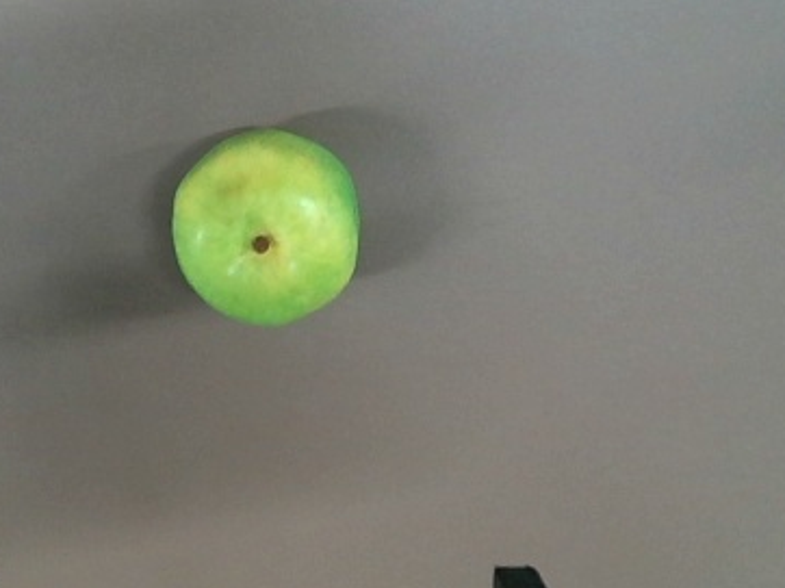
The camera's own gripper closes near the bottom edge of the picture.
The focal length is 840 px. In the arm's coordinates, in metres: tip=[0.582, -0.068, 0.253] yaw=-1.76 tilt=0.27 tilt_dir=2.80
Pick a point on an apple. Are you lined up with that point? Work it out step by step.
Apple: at (265, 224)
Going straight down, the gripper lands at: (288, 255)
Gap right in the image ≈ -0.010 m
Gap up in the image ≈ 0.012 m
Image right, in the arm's axes = (cos(yaw), sin(yaw)) = (cos(-1.76), sin(-1.76)) = (-0.188, -0.982)
Image up, in the arm's axes = (-sin(yaw), cos(yaw)) = (0.982, -0.188)
Move = gap right × image right + gap up × image up = -0.010 × (-0.188, -0.982) + 0.012 × (0.982, -0.188) = (0.014, 0.008) m
New position = tip + move = (0.582, -0.068) + (0.014, 0.008) = (0.596, -0.060) m
Distance to move = √(0.014² + 0.008²) = 0.016 m
Lined up (within 0.02 m)? 0.016 < 0.02, so yes
